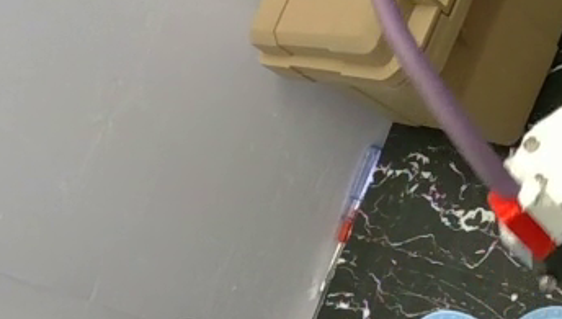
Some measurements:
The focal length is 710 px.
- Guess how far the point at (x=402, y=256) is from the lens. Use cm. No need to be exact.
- Around 73 cm
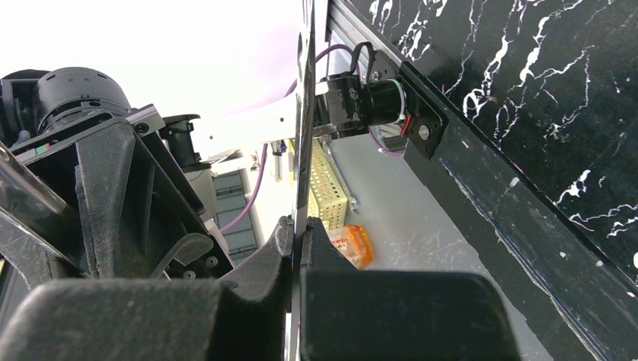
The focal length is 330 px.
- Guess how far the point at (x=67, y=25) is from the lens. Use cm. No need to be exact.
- Around 53 cm
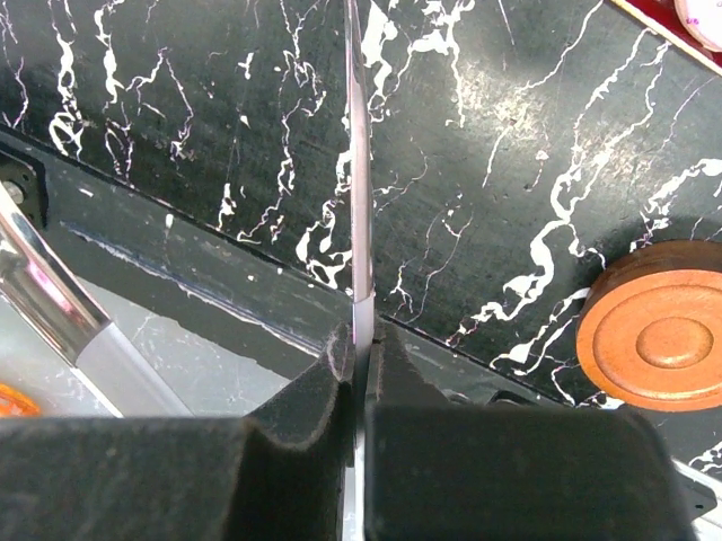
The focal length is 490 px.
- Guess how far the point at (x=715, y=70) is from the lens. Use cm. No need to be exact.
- Around 21 cm
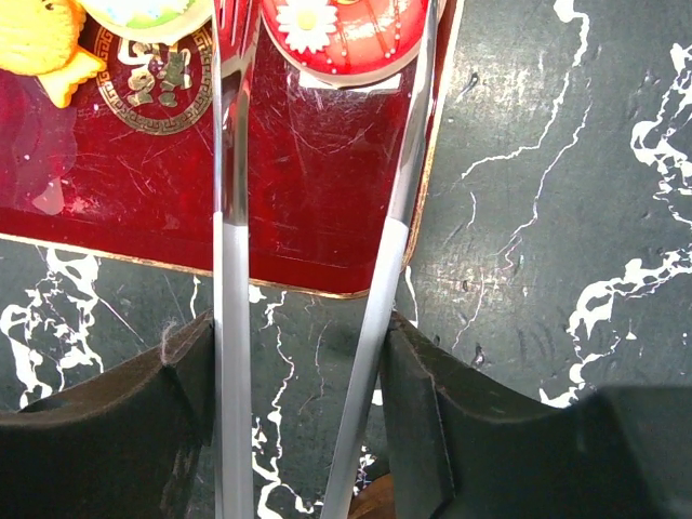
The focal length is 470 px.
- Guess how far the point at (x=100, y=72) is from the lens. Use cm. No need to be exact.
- Around 20 cm
